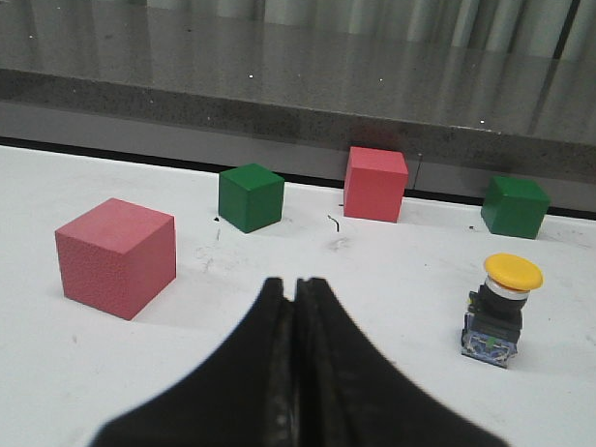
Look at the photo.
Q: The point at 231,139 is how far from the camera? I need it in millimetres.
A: 567 mm
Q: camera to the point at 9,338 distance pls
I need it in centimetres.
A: 32.6 cm
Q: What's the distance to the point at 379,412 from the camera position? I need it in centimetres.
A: 6.3 cm
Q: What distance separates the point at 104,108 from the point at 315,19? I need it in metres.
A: 0.685 m
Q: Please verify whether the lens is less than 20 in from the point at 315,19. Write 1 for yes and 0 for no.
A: 0
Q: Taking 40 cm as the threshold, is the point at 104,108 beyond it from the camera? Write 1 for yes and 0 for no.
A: 1
